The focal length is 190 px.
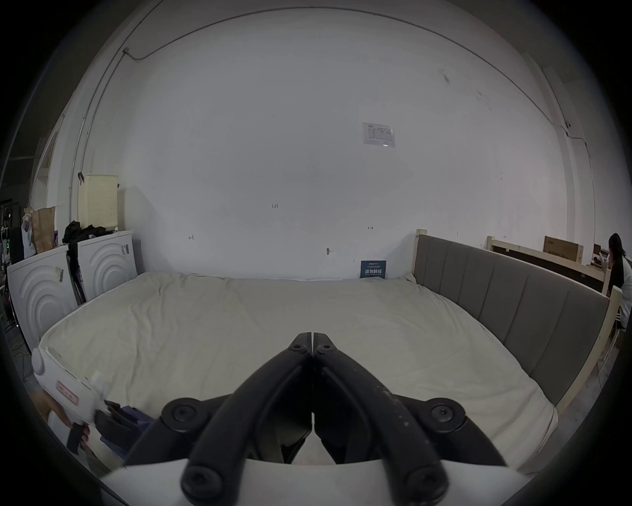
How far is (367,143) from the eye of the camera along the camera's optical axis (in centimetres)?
105.8

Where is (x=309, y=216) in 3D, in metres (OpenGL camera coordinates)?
(-0.042, 0.229, -1.151)

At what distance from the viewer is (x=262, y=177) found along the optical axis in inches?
43.10

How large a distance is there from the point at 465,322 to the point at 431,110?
148.5 centimetres

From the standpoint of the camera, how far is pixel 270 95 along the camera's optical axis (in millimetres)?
969

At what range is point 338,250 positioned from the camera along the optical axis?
119.5cm

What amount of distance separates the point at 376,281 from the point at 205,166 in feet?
4.543

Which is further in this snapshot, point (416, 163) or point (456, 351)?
point (416, 163)

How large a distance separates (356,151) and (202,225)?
1.153m

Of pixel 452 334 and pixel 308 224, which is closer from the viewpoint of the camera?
pixel 452 334

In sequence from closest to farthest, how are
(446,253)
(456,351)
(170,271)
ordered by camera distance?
(456,351)
(446,253)
(170,271)

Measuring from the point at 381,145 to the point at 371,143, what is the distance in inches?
3.02

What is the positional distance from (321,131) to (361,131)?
261mm

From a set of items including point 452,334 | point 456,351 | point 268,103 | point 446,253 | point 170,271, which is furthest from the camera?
point 170,271

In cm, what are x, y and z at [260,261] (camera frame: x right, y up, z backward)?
(-37.0, -5.4, -119.9)

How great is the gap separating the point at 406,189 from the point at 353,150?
43.8cm

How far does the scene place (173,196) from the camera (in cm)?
109.6

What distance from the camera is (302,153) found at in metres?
1.069

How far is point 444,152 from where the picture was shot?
1058 mm

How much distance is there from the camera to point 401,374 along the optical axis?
0.400 meters

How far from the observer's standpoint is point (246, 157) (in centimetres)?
106.5

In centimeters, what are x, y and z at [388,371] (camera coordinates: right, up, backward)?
(19.6, -32.0, -42.1)

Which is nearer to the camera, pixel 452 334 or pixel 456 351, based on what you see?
pixel 456 351
